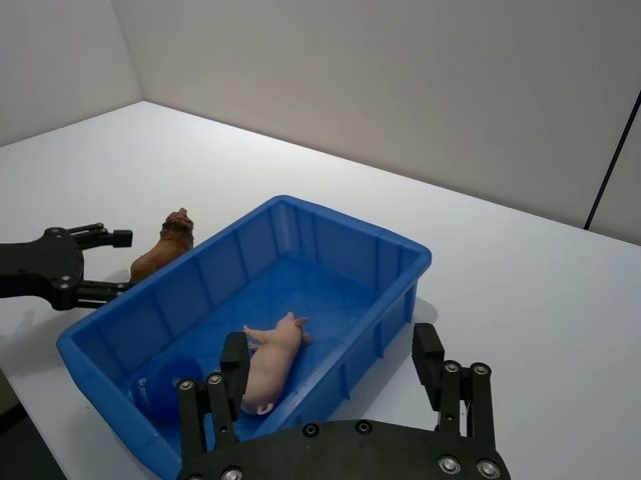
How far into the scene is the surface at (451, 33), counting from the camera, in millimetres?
436 millimetres or so.

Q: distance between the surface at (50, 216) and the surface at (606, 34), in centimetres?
Best guess: 69.5 centimetres.

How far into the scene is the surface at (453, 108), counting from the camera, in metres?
The camera is 0.478 metres from the surface at (453, 108).

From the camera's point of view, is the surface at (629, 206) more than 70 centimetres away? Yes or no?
no

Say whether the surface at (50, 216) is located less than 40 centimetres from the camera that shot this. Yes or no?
no

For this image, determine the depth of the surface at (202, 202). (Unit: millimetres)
Its depth is about 555 millimetres.

